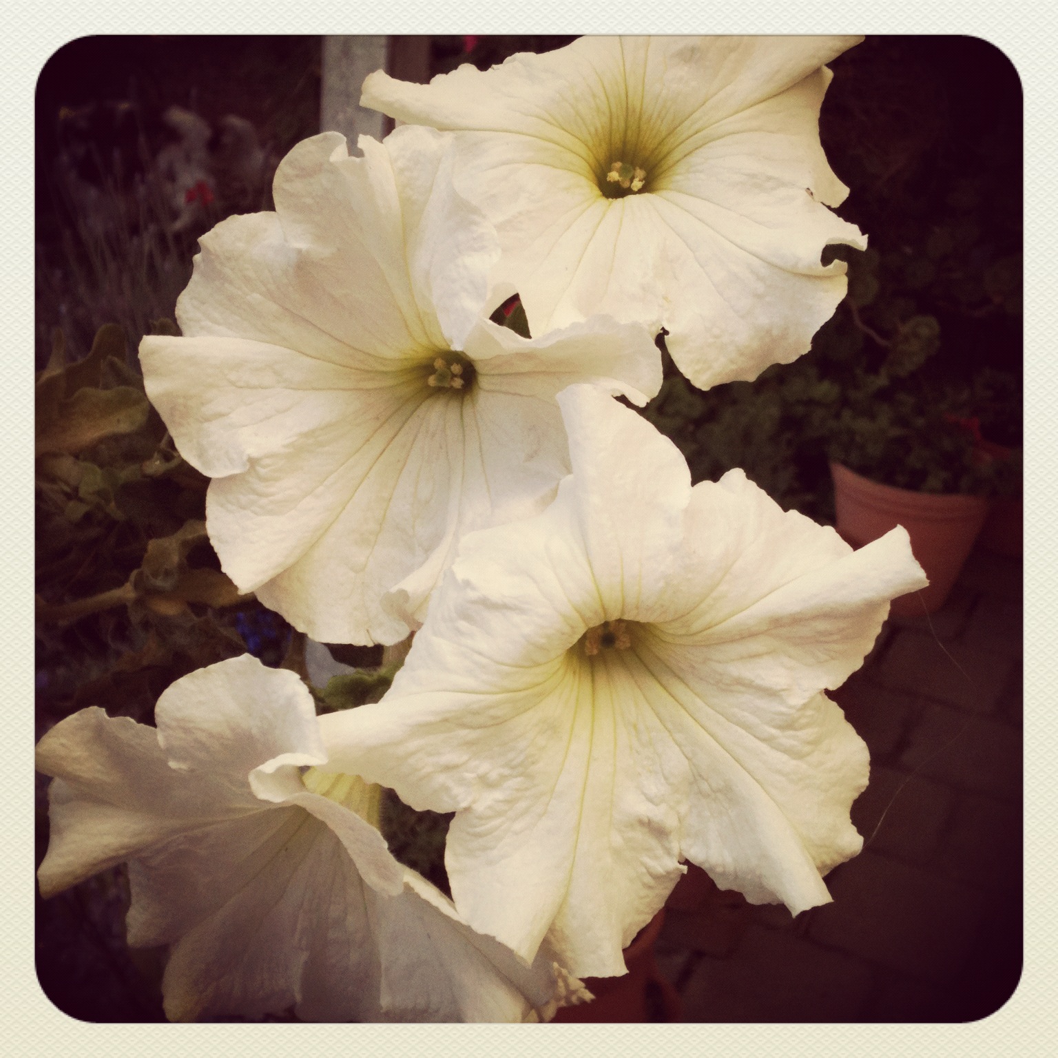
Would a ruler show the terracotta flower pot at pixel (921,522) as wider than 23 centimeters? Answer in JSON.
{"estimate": false}
